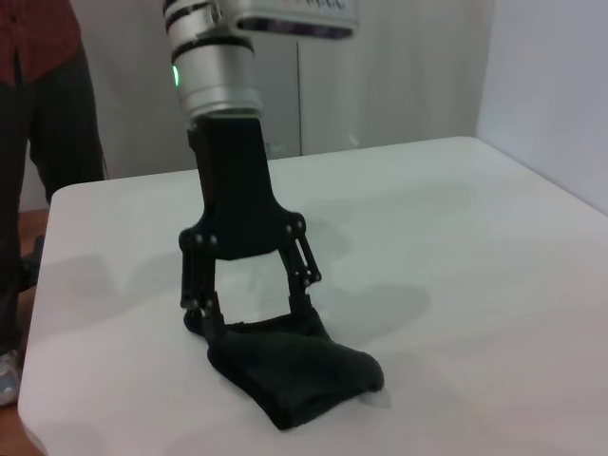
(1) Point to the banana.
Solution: I can't find the banana in this picture.
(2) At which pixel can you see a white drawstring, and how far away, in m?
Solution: I don't see the white drawstring anywhere in the frame.
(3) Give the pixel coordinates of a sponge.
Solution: The camera can't see the sponge from here.
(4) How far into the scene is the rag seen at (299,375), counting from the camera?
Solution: Approximately 0.403 m.
